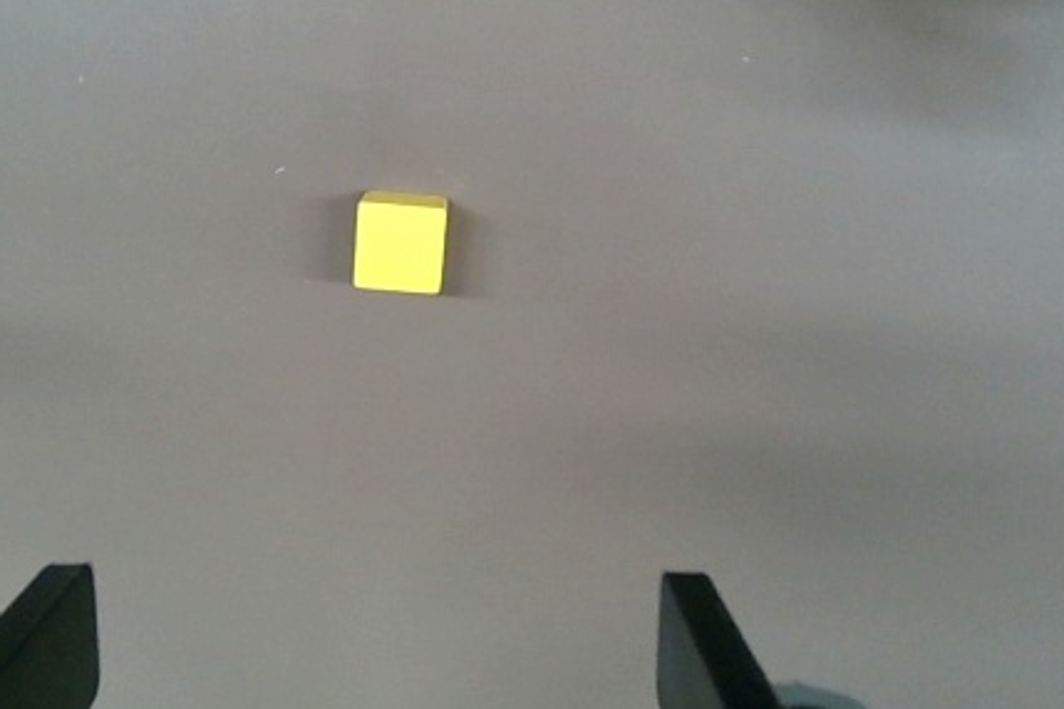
Question: How far should the jaws open to grab the yellow block? A rough figure will do.
Answer: I'd estimate 50 mm.

